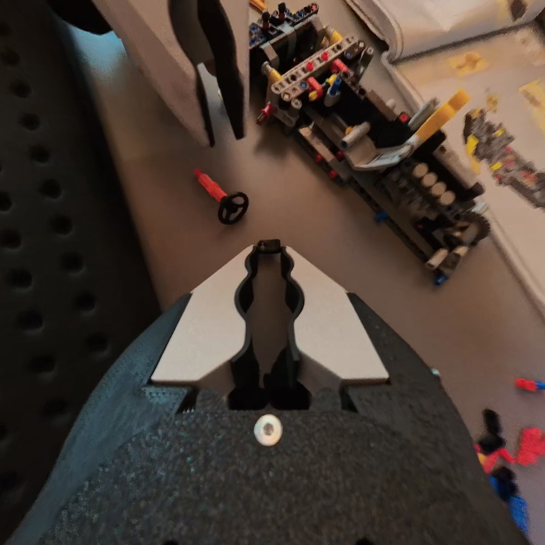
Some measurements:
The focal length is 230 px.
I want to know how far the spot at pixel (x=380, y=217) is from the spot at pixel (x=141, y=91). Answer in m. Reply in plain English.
The 3D distance between the spot at pixel (x=380, y=217) and the spot at pixel (x=141, y=91) comes to 0.197m.
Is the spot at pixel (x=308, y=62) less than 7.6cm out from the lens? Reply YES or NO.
NO
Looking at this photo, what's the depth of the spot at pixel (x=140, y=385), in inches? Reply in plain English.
The distance from the camera to the spot at pixel (x=140, y=385) is 2.4in.
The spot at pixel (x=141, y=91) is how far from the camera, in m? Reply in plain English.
The spot at pixel (x=141, y=91) is at a depth of 0.165m.
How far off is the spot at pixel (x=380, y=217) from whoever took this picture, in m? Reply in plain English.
Relative to the camera, the spot at pixel (x=380, y=217) sits at a depth of 0.171m.
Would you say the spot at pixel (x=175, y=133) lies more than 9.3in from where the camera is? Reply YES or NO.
NO
